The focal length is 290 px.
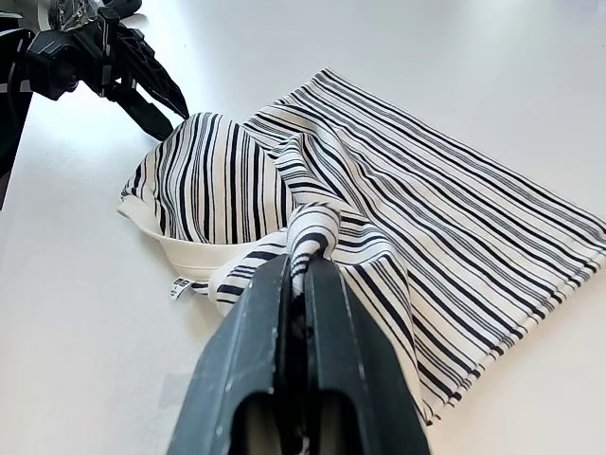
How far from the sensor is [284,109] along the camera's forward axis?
297 mm

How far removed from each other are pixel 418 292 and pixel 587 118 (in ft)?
0.866

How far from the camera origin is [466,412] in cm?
13.9

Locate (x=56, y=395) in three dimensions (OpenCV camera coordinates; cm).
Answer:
(-13.8, 8.5, 16.0)

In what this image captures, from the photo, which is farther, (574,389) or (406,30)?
(406,30)

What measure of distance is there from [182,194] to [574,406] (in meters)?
0.262

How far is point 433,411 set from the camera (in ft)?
0.458

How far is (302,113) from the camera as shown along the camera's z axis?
290 millimetres

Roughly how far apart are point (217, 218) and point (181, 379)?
0.104 metres

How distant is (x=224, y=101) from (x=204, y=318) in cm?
26.0

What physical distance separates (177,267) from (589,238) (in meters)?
0.268

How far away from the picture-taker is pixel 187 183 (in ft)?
0.724

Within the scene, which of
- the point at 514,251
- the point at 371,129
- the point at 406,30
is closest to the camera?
the point at 514,251

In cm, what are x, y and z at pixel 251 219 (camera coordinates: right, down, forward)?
(-3.6, -1.8, 20.2)

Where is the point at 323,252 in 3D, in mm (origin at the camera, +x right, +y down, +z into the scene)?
(7, 2, 91)

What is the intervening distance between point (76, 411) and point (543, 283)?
0.274m

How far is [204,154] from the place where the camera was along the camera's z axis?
0.751 ft

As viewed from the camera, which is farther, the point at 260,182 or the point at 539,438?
the point at 260,182

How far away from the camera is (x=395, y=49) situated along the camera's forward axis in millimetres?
375

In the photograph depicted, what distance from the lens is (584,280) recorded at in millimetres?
168

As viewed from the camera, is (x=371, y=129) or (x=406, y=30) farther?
(x=406, y=30)

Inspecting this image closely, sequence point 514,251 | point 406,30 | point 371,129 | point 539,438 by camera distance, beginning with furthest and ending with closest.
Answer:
point 406,30 → point 371,129 → point 514,251 → point 539,438

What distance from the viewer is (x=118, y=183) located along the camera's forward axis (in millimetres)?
262
